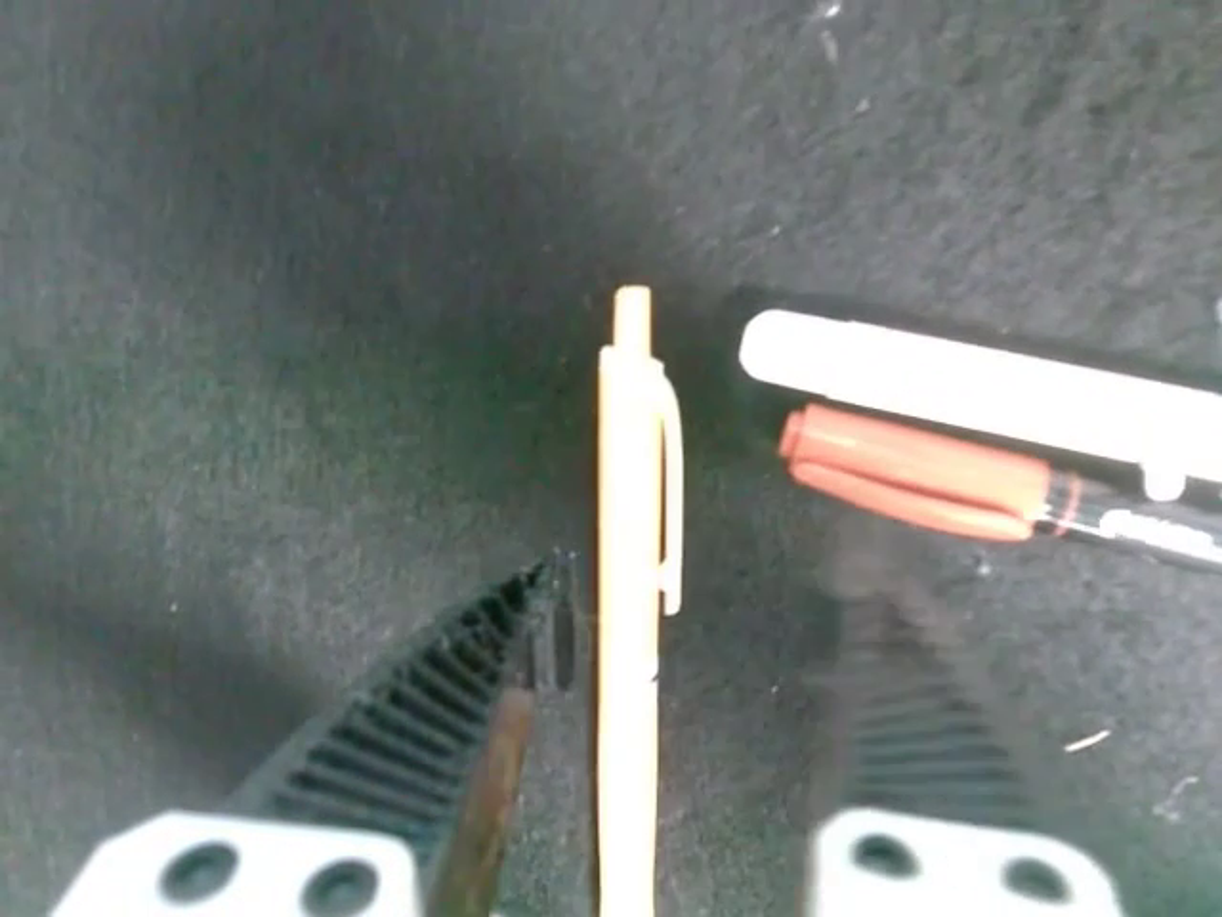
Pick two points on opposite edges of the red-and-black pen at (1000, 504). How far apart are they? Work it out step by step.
Real size ≈ 1.5 cm
Edges: (992, 540), (1013, 453)
Size in pixels = √((1013 - 992)² + (540 - 453)²) = 89 px
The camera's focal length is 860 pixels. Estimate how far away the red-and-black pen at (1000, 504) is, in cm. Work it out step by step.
Depth = focal length × real size / size in pixels = 860 × 1.5 / 89 = 14.5 cm
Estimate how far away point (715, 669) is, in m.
0.169
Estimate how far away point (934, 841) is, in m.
0.076
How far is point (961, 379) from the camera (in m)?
0.142
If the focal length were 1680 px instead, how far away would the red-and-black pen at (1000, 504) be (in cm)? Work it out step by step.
Depth = focal length × real size / size in pixels = 1680 × 1.5 / 89 = 28.3 cm
